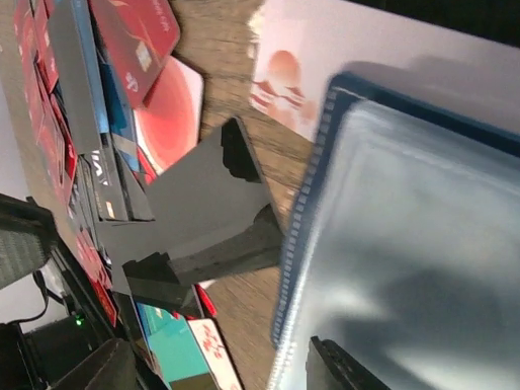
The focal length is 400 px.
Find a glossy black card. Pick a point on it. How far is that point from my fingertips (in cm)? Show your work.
Where the fingertips would meet: pixel (221, 362), depth ≈ 9.5 cm
Glossy black card: pixel (210, 202), depth ≈ 16.2 cm
Forward = object depth - fingertip depth = 16.2 - 9.5 = 6.7 cm
Right of the fingertips ≈ -0.3 cm
Down from the fingertips ≈ -4.2 cm
Distance = √(forward² + right² + down²) = √(6.7² + (-0.3)² + (-4.2)²) = 7.9 cm
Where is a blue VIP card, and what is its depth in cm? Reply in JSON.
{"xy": [80, 6], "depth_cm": 20.4}
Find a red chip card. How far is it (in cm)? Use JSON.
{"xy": [132, 11], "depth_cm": 16.6}
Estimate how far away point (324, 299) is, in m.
0.107
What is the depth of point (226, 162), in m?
0.146
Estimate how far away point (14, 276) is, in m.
0.139
